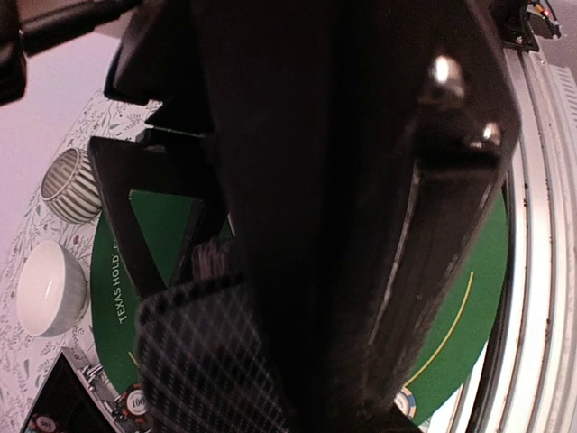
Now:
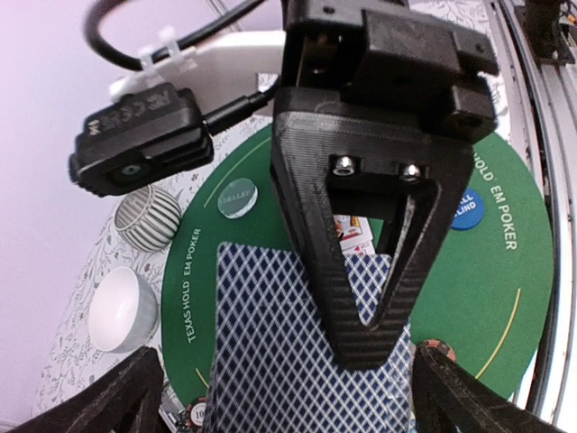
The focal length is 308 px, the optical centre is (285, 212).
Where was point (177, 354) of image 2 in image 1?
[108, 335]
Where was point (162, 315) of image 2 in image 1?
[92, 292]
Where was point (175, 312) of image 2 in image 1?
[105, 289]
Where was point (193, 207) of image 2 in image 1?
hidden
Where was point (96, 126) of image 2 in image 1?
moved
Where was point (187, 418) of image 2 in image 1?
[124, 406]
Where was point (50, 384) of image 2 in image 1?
out of view
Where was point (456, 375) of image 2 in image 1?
on the gripper
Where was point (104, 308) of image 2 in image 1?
[31, 286]
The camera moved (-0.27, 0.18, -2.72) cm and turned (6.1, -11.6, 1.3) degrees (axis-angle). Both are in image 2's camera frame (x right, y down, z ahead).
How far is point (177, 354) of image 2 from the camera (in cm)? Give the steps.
In image 1: (108, 335)
Lens distortion: too large to triangulate
Depth: about 32.9 cm
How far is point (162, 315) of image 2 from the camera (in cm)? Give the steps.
In image 1: (92, 292)
Lens distortion: too large to triangulate
Depth: about 37.7 cm
